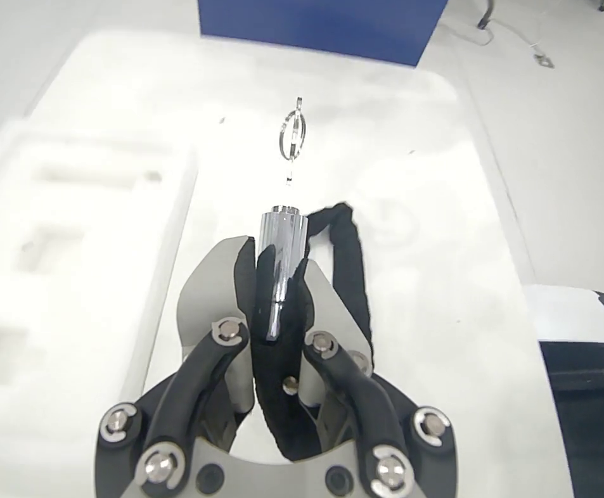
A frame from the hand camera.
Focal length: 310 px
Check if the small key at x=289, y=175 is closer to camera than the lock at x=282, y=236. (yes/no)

No.

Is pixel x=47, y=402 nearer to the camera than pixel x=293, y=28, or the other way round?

pixel x=47, y=402

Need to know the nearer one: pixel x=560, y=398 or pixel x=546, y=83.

pixel x=560, y=398

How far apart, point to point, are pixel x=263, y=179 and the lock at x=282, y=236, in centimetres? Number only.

25.8

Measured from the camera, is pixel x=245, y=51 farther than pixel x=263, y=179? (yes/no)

Yes.

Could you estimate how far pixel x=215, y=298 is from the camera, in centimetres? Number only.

9.2

